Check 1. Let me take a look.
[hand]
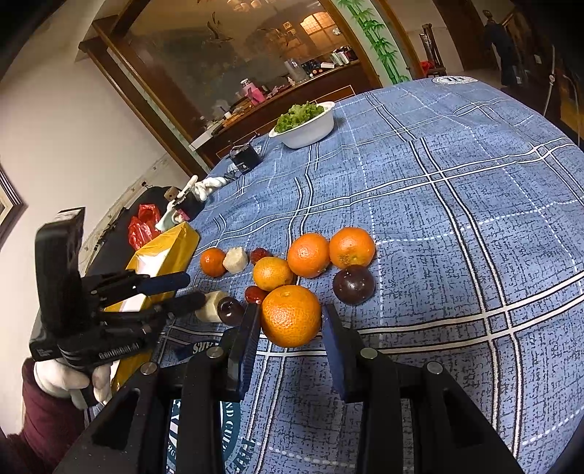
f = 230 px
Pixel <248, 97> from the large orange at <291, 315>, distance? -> Roughly 53.0 inches.
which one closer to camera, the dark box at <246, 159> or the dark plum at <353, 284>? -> It's the dark plum.
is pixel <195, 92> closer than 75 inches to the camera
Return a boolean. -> True
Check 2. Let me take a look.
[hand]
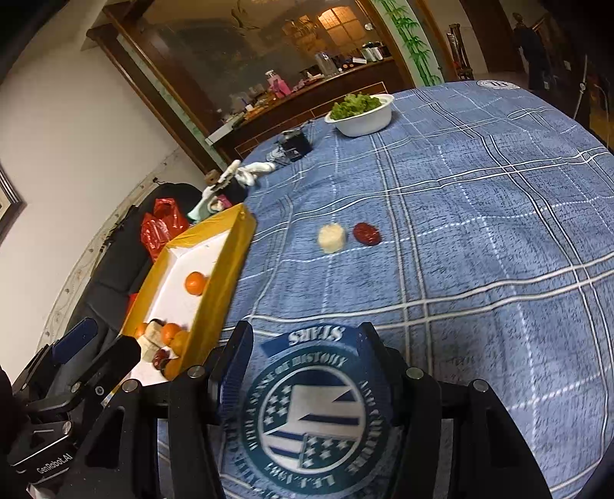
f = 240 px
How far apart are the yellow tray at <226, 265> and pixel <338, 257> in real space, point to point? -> That's roughly 5.5 inches.
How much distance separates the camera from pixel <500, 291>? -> It's 4.9 inches away.
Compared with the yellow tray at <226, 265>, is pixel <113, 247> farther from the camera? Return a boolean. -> True
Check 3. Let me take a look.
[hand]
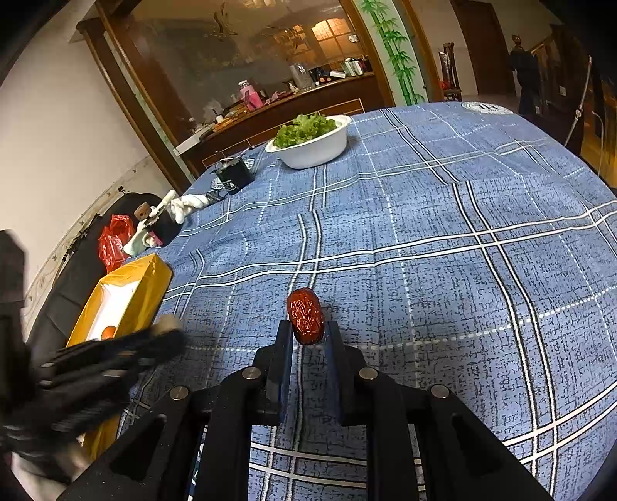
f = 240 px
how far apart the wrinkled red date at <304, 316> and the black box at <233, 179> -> That's roughly 14.1 inches.
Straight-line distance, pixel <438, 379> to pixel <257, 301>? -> About 6.0 inches, straight-line.
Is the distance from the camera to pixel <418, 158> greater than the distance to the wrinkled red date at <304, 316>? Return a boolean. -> True
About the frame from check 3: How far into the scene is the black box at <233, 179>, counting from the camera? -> The depth is 15.6 inches.
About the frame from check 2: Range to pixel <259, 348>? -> Its depth is about 8.0 inches.
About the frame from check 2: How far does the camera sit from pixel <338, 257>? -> Estimated at 9.2 inches.
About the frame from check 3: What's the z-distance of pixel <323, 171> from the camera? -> Pixel <323, 171> sits about 13.0 inches away.
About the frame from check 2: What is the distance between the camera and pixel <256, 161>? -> 24.8 inches, roughly.
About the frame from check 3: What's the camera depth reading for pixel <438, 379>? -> 4.1 inches or so.
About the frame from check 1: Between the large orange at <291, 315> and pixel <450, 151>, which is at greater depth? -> Pixel <450, 151>, it's more distant.
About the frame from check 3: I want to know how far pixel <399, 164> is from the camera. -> Pixel <399, 164> sits about 10.5 inches away.
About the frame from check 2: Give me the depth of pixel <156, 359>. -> Around 9.9 inches.
